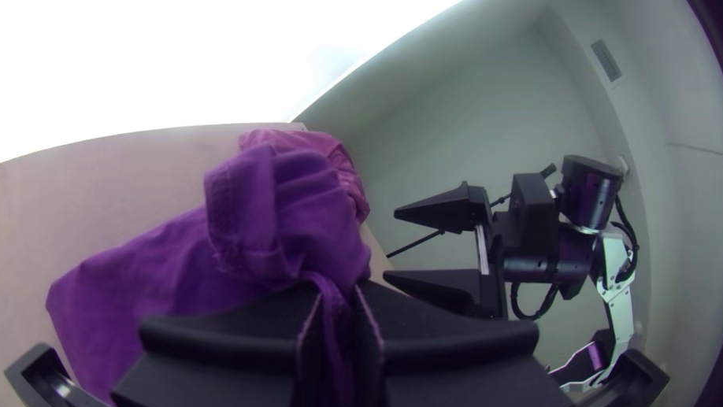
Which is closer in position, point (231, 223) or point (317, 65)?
point (231, 223)

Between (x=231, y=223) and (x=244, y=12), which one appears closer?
(x=231, y=223)

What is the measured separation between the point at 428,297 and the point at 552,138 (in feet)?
5.28

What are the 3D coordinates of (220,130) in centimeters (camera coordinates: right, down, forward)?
(-22.0, -11.9, 37.9)

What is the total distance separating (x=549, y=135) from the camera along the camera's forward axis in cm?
130.0

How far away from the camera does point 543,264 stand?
192mm

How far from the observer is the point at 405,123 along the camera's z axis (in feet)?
5.33

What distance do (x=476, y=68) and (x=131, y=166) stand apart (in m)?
1.71

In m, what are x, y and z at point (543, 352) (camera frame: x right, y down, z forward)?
(1.277, 0.987, 1.335)

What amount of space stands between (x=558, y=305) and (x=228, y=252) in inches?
73.60

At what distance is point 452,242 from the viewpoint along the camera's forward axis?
160.7cm

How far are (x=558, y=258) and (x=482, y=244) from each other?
0.251 feet

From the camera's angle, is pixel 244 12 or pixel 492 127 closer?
pixel 244 12

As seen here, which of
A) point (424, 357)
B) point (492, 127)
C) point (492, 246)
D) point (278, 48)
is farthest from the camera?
point (492, 127)

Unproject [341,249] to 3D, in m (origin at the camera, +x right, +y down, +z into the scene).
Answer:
(-0.007, 0.016, 0.097)

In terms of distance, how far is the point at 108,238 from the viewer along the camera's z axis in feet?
0.57

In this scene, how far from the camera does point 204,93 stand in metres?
0.54

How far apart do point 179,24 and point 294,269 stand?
0.53m

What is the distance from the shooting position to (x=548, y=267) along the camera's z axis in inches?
7.53

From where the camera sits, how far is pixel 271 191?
88mm

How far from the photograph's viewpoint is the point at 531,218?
17.4 centimetres

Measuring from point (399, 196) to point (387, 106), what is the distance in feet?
1.85

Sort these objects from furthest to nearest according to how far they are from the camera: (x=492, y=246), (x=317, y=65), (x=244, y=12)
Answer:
(x=317, y=65) → (x=244, y=12) → (x=492, y=246)
